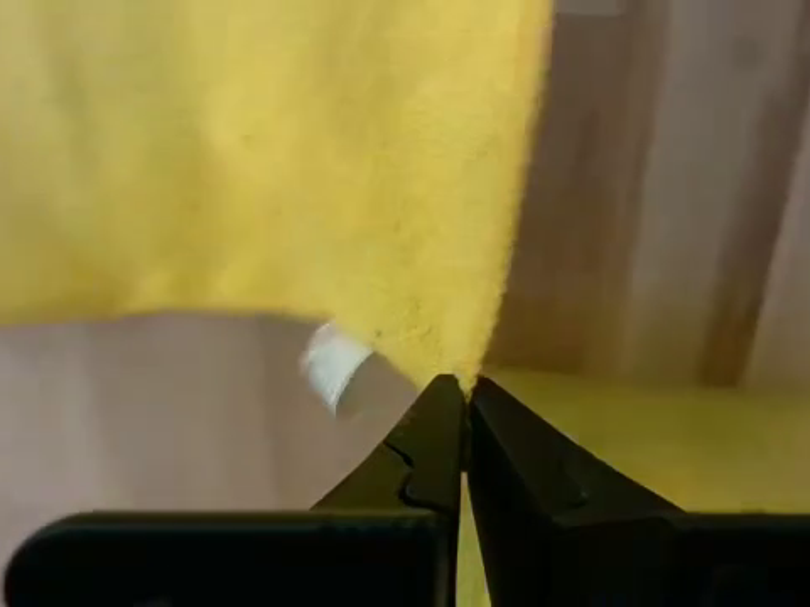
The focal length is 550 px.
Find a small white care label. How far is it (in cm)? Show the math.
Pixel: (333, 359)
Endpoints: (306, 353), (349, 378)
Size in the image = √((349 − 306)² + (378 − 353)²) = 50 px
Physical size ≈ 1.6 cm
Depth = focal length × physical size / size in the image = 550 × 1.6 / 50 = 17.6 cm
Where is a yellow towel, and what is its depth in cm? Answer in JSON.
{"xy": [156, 154], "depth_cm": 15.4}
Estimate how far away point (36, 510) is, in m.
0.202
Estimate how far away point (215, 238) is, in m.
0.162
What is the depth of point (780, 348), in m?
0.168
